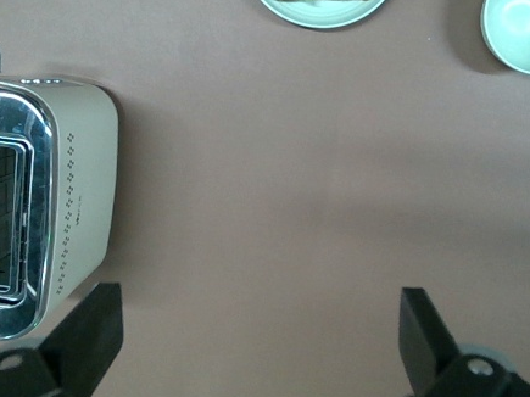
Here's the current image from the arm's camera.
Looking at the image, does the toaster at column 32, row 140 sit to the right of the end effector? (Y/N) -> N
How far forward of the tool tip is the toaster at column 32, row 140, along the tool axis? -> About 26.9cm
